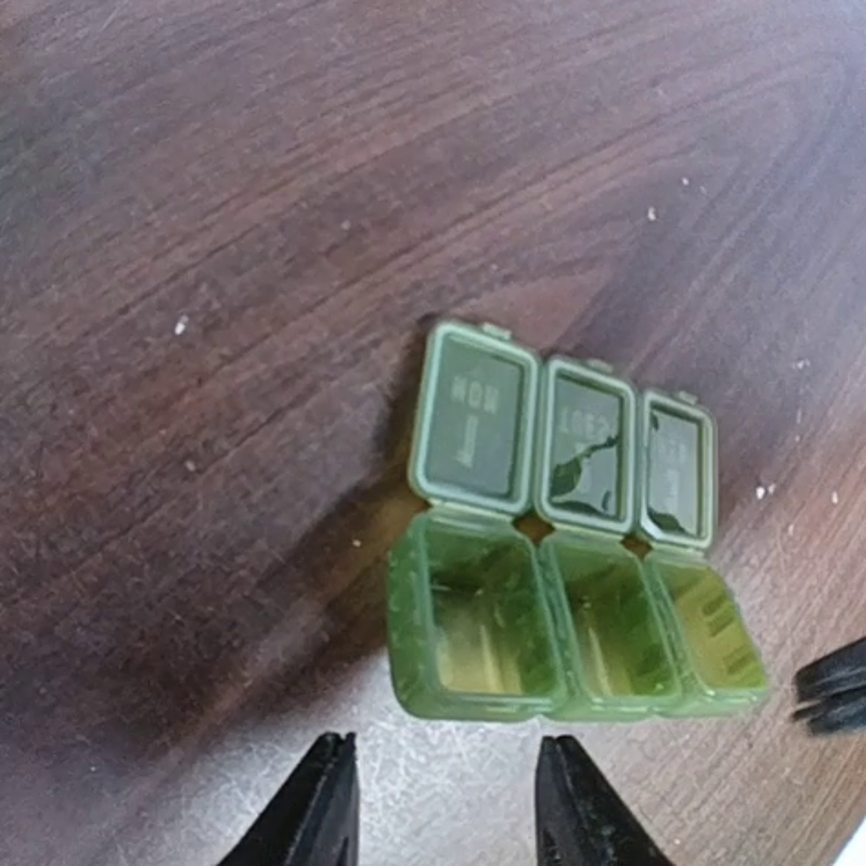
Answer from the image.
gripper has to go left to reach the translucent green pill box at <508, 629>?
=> no
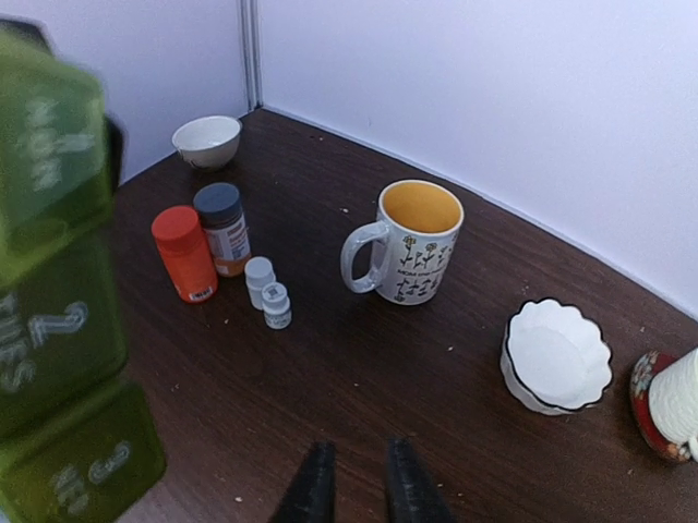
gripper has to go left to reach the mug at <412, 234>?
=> no
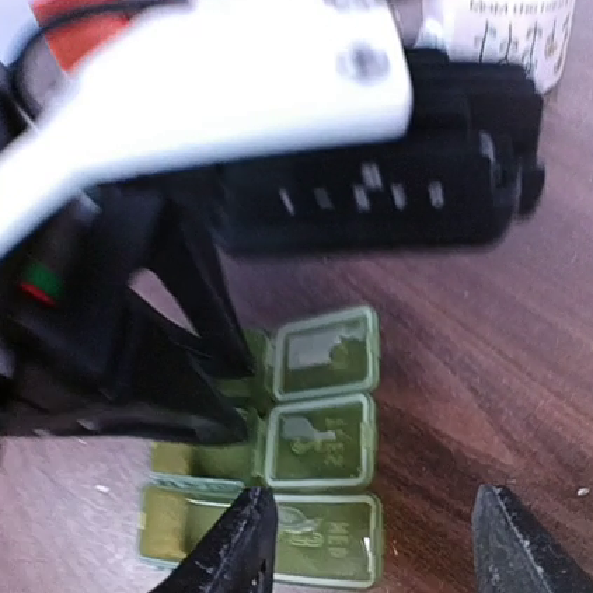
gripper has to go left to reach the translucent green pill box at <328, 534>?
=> yes
